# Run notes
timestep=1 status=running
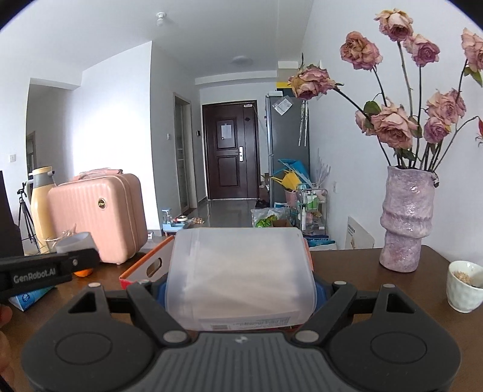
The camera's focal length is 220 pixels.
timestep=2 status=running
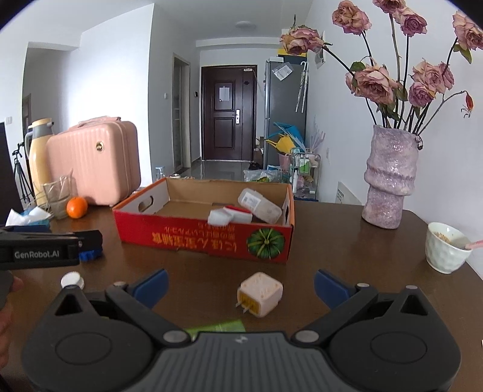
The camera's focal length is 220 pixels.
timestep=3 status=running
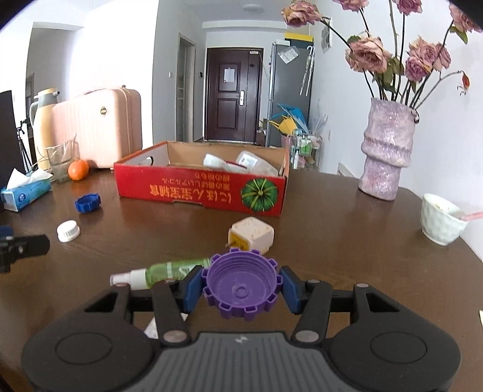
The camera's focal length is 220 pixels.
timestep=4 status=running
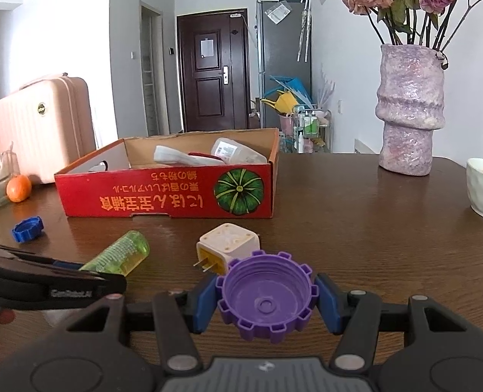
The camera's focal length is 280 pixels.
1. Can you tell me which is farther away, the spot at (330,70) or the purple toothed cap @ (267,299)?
the spot at (330,70)
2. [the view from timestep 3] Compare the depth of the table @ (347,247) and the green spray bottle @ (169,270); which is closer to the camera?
the green spray bottle
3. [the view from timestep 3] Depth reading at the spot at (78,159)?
522 mm
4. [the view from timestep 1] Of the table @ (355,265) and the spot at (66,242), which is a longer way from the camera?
the table @ (355,265)
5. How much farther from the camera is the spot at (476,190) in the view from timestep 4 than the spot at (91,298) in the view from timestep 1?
221 mm
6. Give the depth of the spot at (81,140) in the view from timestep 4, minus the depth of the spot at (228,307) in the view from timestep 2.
293 mm
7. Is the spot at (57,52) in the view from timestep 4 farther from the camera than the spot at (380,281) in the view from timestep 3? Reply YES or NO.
YES
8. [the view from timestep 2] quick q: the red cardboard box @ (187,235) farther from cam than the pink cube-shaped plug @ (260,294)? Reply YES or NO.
YES
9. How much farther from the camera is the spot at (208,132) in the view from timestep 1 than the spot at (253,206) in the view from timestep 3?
4123 mm
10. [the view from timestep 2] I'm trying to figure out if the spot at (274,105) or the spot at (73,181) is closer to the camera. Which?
the spot at (73,181)
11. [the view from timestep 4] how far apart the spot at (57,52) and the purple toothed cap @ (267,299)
3334 mm
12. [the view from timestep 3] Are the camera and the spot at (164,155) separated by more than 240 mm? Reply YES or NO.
YES
